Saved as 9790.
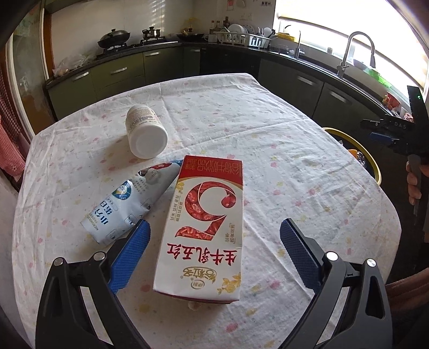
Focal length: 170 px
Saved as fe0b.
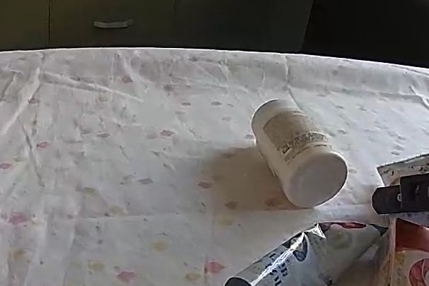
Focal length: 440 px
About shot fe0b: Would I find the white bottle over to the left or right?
right

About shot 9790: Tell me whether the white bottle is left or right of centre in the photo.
left

